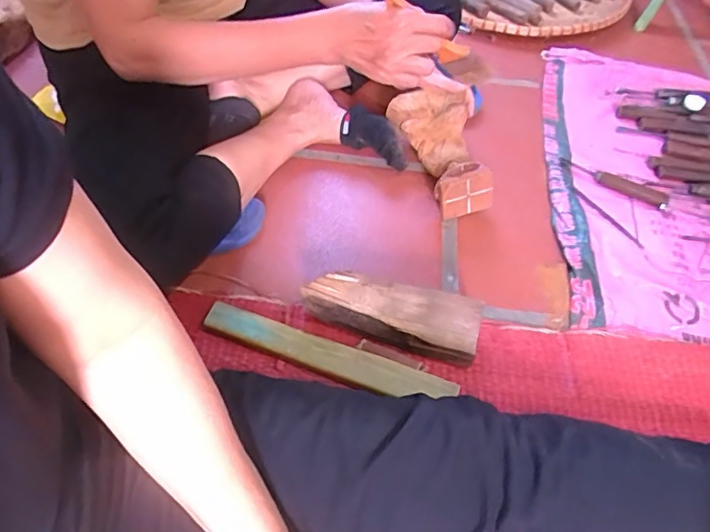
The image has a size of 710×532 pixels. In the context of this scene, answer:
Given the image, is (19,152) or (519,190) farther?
(519,190)

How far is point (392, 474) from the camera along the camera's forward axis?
1.347ft

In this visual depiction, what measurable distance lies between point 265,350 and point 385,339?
0.132 m

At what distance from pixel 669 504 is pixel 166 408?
0.420 m

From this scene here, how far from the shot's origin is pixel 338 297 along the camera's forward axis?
0.569m

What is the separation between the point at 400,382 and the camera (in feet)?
1.805

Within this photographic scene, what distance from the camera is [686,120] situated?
851mm

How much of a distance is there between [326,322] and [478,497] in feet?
0.862

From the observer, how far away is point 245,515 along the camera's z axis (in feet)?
1.204

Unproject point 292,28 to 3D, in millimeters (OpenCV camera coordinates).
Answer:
(-65, -251, 557)

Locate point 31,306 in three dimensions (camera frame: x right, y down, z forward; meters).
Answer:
(-0.166, 0.021, 0.273)

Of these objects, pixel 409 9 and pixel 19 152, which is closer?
pixel 19 152

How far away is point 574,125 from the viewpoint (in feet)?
2.815

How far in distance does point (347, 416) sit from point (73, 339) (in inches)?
8.30

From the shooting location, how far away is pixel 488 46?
971 mm

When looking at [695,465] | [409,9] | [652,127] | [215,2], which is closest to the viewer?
[695,465]

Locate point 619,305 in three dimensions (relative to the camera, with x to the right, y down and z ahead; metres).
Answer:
(0.317, 0.048, 0.626)

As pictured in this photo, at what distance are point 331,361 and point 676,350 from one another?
0.394m

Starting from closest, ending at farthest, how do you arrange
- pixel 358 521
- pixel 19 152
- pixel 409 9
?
pixel 19 152 < pixel 358 521 < pixel 409 9

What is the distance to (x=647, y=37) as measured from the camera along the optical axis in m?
1.027

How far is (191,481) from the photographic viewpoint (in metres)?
0.361

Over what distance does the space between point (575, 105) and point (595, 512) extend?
0.688 meters

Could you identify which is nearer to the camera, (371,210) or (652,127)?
(371,210)
